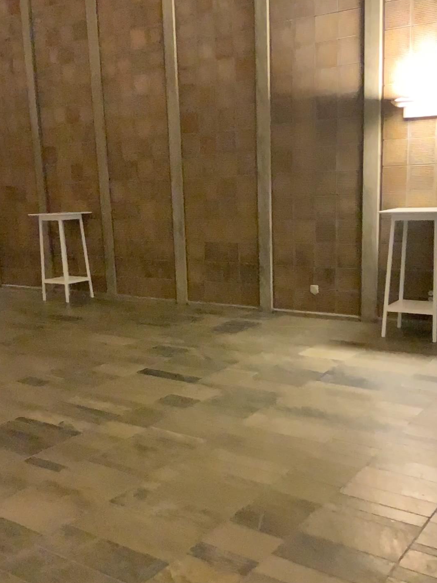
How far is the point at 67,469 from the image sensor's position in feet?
11.5

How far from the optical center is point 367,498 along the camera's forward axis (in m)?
3.12

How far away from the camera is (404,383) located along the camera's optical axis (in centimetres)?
486

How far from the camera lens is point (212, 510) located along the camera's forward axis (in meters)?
3.04

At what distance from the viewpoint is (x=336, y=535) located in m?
2.81

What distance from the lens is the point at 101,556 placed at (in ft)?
8.77

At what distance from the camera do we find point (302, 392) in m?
4.69

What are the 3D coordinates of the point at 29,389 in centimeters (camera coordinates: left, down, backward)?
(140, 73, -481)

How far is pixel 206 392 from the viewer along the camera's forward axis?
15.6 ft

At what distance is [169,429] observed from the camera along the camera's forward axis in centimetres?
406

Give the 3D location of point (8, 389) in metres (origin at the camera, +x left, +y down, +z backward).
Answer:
(1.56, 0.73, -4.80)

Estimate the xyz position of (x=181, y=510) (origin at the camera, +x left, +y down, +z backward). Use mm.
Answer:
(172, 1027, -3043)
